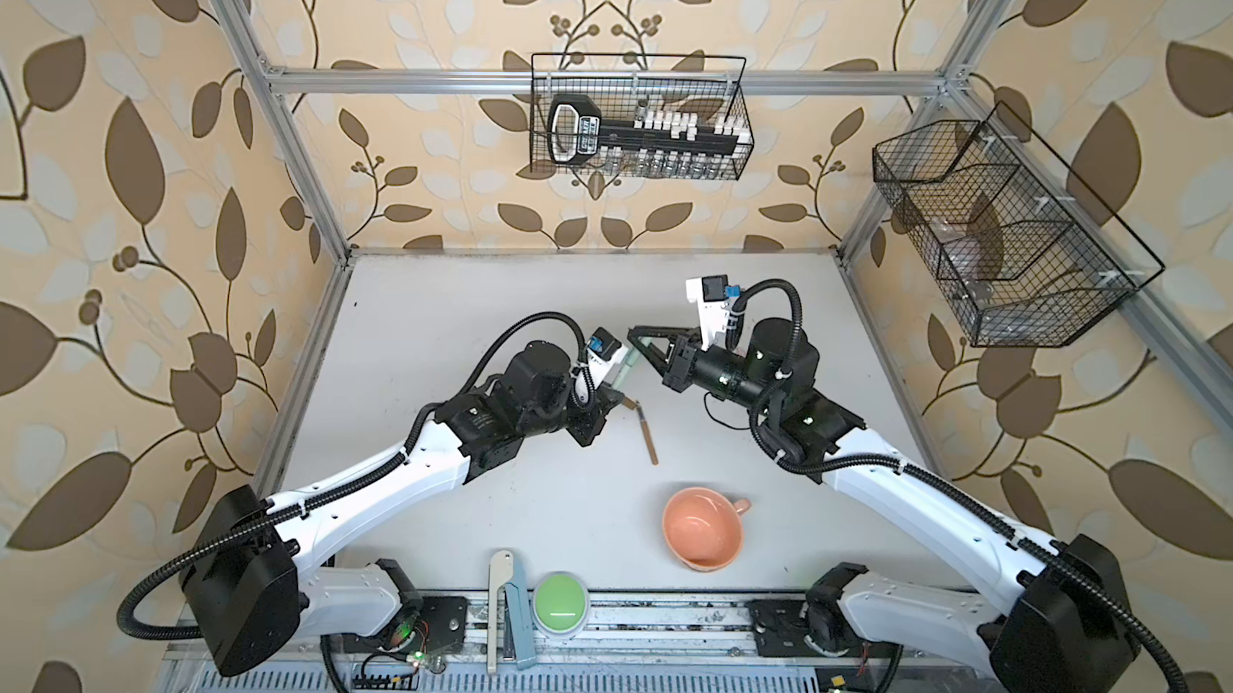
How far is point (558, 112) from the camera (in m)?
0.82
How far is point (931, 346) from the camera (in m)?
1.00
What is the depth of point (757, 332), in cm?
58.3
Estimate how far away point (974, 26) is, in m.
0.85
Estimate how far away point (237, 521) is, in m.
0.42
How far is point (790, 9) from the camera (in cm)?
85.1
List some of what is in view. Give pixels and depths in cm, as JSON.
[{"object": "beige blue flat tool", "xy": [508, 587], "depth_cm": 75.8}, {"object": "black white remote tool", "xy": [576, 130], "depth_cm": 84.4}, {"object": "green round button", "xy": [562, 603], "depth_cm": 75.3}, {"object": "peach ceramic mug", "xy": [705, 526], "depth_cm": 83.2}]
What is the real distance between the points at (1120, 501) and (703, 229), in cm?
78.1
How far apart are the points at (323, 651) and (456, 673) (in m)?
0.18
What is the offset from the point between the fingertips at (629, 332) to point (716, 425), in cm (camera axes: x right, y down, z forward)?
10.5, 11.6, -4.8
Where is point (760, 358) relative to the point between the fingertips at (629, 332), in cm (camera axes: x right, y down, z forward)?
12.0, 2.0, -15.9
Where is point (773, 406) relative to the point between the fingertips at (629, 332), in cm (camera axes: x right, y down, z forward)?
14.0, 7.4, -14.2
